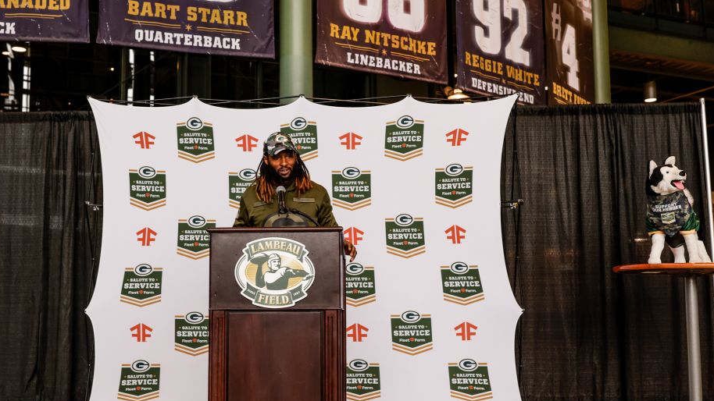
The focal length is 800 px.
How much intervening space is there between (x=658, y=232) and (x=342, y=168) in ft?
7.41

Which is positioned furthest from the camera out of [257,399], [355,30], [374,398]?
[355,30]

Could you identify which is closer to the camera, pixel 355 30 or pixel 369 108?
pixel 369 108

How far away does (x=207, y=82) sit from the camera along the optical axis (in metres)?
12.9

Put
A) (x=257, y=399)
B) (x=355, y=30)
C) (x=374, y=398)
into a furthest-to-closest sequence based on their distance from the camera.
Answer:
(x=355, y=30), (x=374, y=398), (x=257, y=399)

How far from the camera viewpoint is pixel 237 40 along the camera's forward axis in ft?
22.5

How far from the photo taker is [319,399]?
388cm

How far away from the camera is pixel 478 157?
5983 mm

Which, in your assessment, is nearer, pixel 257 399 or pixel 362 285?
pixel 257 399

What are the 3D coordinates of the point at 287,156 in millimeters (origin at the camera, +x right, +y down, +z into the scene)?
(-383, -243, 4433)

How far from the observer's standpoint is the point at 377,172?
19.8 ft

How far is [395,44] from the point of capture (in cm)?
740

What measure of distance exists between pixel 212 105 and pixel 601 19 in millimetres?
5735

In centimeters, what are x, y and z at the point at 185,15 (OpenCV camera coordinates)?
(-145, -157, 677)

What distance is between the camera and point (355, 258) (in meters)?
5.95

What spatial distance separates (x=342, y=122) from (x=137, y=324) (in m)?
2.15

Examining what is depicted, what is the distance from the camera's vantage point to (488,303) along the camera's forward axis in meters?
5.86

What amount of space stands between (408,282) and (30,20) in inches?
146

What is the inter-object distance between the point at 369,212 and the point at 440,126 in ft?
2.74

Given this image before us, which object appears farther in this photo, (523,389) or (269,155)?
(523,389)

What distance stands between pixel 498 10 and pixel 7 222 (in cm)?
509

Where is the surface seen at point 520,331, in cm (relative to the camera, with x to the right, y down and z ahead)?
(127, 101, 624)

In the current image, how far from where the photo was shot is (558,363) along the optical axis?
6248mm
